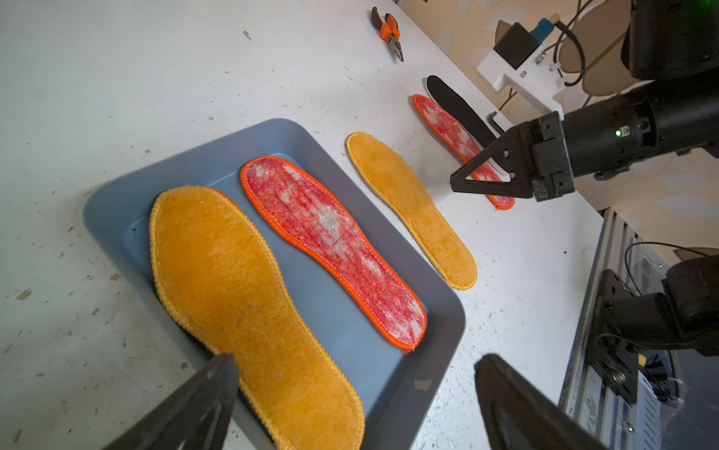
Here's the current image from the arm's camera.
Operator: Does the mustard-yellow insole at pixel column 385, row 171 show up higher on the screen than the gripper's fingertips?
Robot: Yep
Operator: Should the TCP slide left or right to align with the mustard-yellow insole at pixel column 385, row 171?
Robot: Right
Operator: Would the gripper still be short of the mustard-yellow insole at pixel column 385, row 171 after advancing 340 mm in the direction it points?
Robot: Nope
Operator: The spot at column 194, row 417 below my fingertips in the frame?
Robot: Yep
